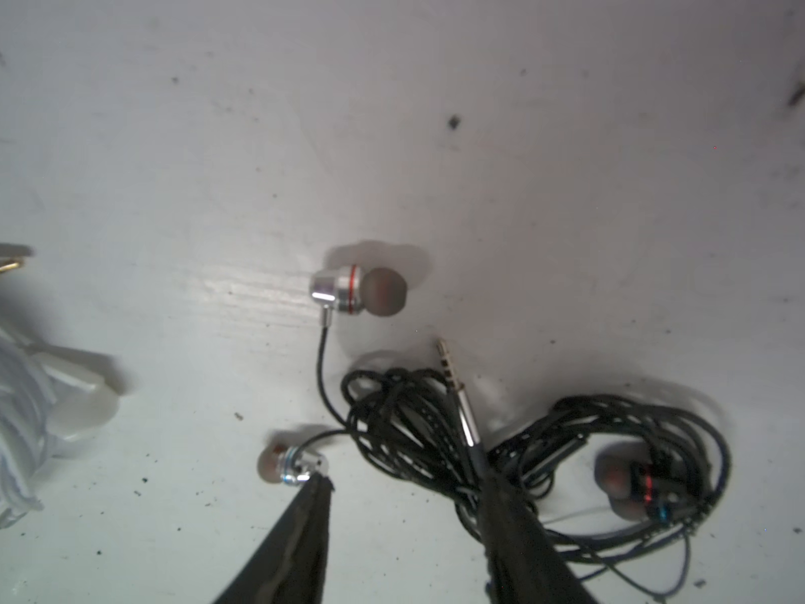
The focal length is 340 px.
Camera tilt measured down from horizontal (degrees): 62
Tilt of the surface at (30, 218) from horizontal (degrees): 0
